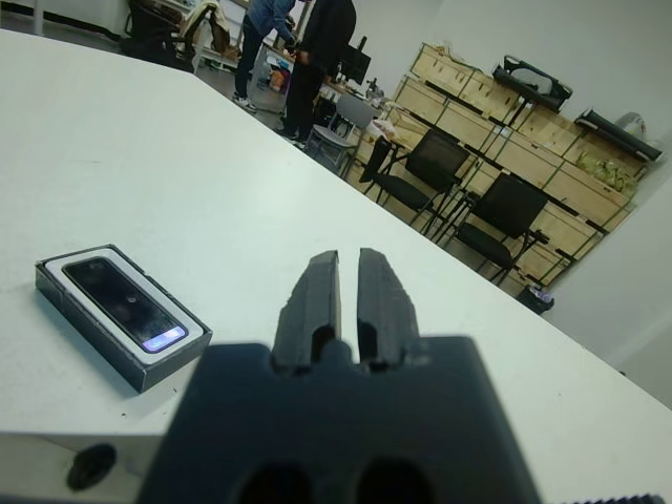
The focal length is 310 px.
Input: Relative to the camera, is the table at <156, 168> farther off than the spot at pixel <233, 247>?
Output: Yes.
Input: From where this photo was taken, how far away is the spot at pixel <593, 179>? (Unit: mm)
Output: About 2570mm.
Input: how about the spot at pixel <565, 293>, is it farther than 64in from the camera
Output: Yes.
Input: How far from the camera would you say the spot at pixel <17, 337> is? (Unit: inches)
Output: About 6.7in.
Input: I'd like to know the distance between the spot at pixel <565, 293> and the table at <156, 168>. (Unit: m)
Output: About 2.988m.
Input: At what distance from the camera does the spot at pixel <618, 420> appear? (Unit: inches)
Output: About 16.6in.
